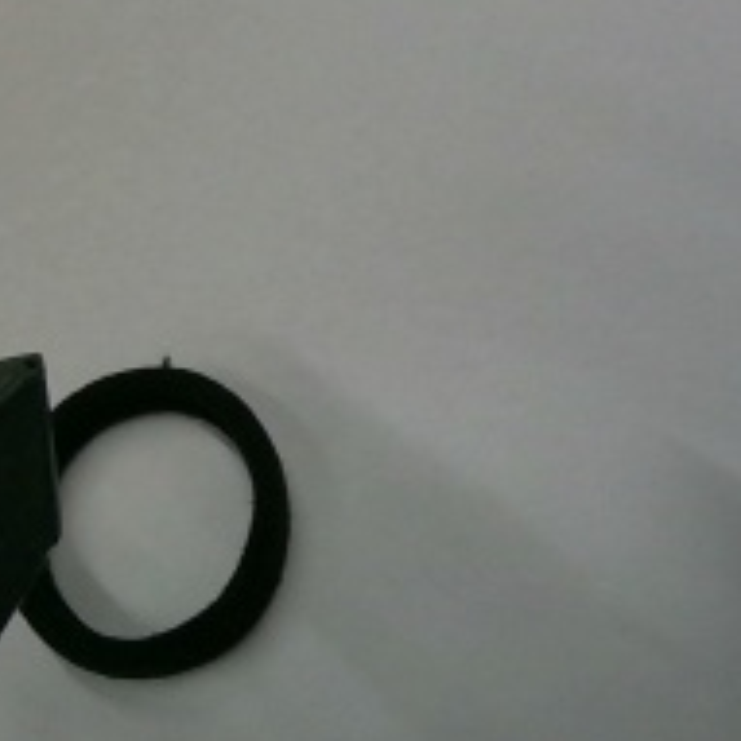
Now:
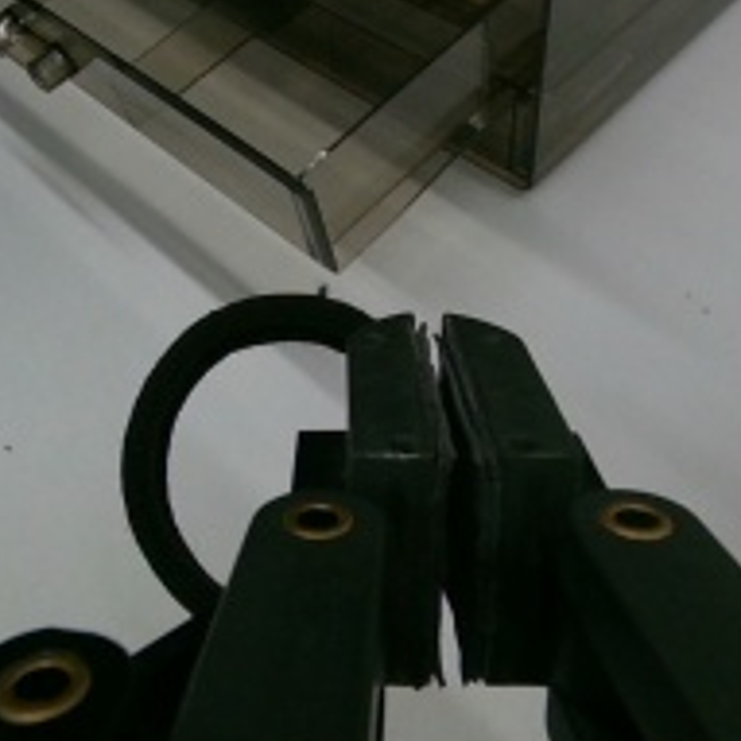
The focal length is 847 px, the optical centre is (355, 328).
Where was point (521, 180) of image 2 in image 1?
out of view
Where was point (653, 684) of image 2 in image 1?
on the gripper
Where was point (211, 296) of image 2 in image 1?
out of view
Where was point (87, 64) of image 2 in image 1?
out of view
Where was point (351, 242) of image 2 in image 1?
out of view
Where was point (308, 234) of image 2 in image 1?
out of view
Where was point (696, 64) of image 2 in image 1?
out of view
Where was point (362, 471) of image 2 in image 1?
on the gripper
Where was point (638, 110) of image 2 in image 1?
out of view
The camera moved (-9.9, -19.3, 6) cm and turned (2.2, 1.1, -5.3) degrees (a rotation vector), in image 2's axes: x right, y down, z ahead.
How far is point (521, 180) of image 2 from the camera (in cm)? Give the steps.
In image 1: out of view, so can't triangulate
Depth: about 24.6 cm
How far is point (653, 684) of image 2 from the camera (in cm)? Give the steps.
In image 1: it moves with the camera, so can't triangulate
Depth: about 5.5 cm
